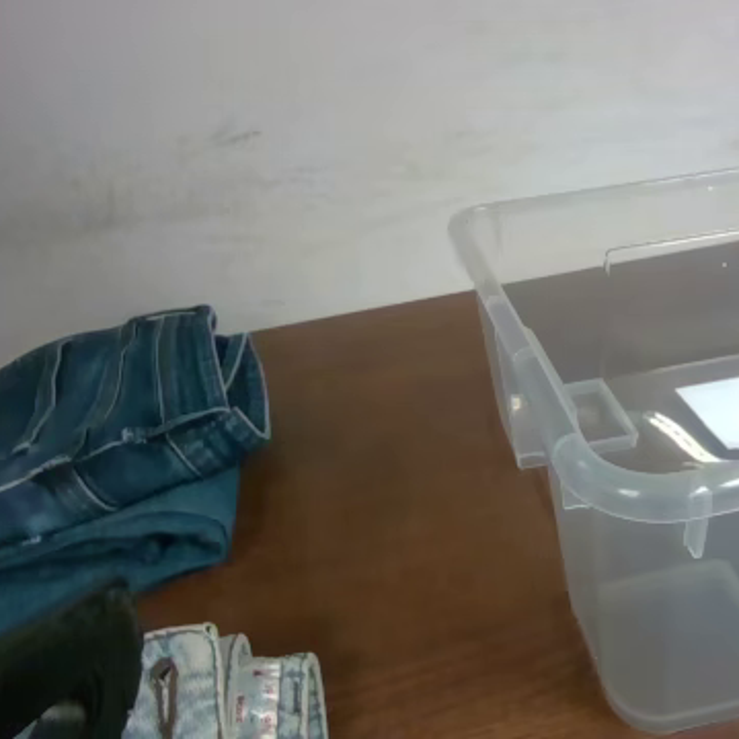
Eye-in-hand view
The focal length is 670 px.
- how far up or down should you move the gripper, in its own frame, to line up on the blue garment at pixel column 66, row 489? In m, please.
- down 0.13 m
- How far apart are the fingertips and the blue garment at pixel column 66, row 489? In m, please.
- 0.31 m
